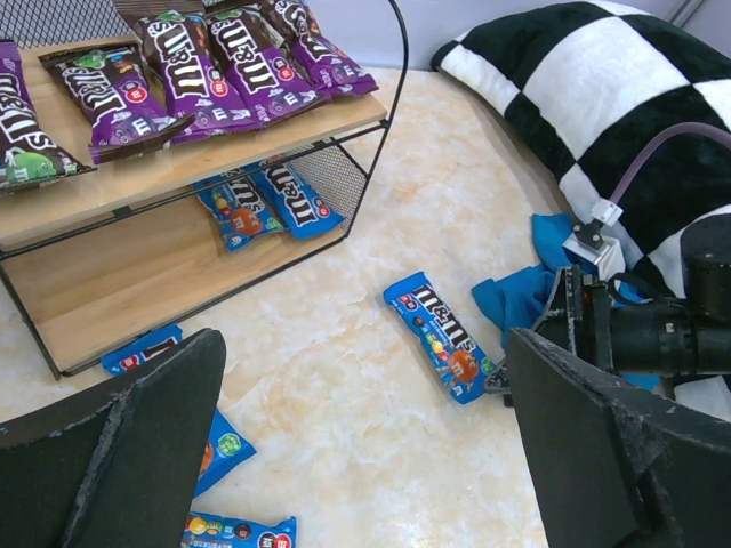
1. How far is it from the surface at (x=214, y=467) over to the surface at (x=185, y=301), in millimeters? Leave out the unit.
144
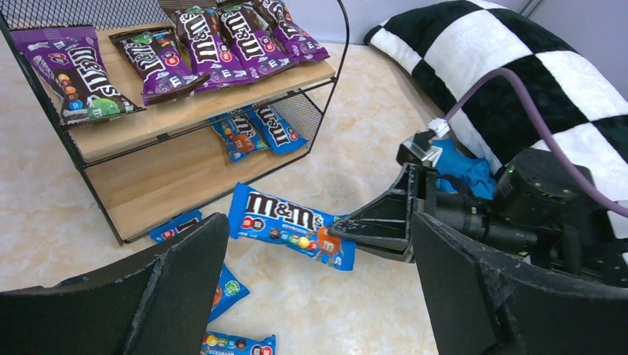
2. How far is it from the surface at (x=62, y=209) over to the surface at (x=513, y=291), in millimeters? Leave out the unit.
471
